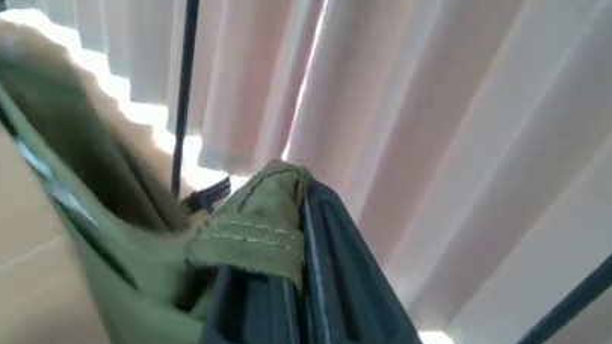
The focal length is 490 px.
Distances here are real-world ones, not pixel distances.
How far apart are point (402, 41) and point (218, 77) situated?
0.388 metres

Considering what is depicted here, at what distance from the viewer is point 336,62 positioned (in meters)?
0.831

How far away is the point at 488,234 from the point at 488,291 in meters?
0.130

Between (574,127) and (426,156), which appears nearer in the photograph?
(574,127)

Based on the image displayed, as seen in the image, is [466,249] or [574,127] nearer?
[574,127]

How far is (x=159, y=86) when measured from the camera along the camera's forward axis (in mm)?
1142

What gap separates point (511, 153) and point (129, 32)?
0.828 metres

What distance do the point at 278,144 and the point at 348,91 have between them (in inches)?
8.39

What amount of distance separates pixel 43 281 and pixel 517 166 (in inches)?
35.04

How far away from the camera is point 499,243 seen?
821 millimetres

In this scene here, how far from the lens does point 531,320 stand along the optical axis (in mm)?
864

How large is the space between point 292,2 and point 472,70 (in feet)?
1.009

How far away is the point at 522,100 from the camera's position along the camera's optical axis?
2.301 ft

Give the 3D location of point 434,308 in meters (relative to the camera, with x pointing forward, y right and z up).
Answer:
(0.978, 0.251, -0.272)

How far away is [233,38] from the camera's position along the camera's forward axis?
0.913 metres

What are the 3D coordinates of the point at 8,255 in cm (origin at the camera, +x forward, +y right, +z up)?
(96.1, -62.9, -17.6)

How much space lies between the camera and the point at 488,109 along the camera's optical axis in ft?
2.412

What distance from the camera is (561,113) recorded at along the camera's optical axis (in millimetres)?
677

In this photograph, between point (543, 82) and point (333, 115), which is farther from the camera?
point (333, 115)

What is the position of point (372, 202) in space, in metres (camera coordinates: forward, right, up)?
(0.920, 0.120, -0.060)

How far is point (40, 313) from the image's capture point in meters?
0.892
